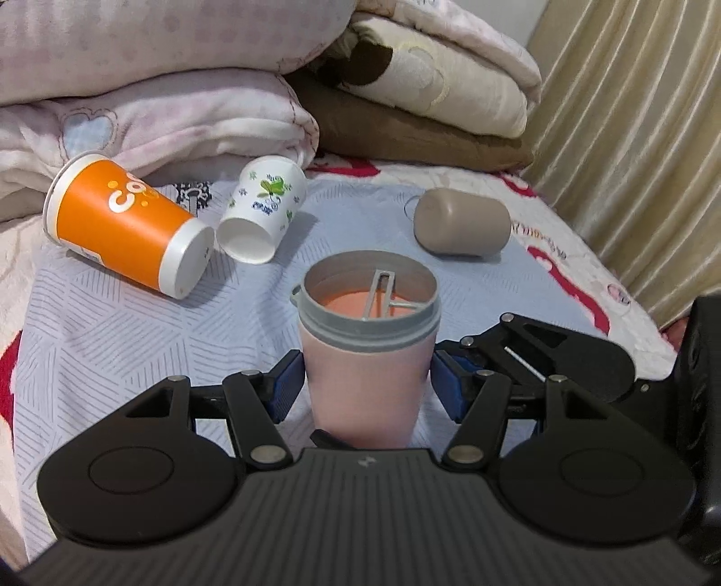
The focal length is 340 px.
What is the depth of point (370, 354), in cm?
11.7
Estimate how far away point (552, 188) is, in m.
1.086
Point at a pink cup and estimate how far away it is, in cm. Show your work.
Pixel: (376, 308)
Edges: (305, 361), (435, 339)
Span in pixels = √((435 - 305)² + (361 - 339)²) = 132 px
True span ≈ 5.2 cm
Distance = focal length · true span / span in pixels = 340 · 5.2 / 132 = 13.4 cm
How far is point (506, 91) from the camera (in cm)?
59.1
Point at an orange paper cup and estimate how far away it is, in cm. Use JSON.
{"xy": [101, 212], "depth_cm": 17.6}
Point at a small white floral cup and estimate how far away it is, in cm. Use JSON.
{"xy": [271, 190], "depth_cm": 25.9}
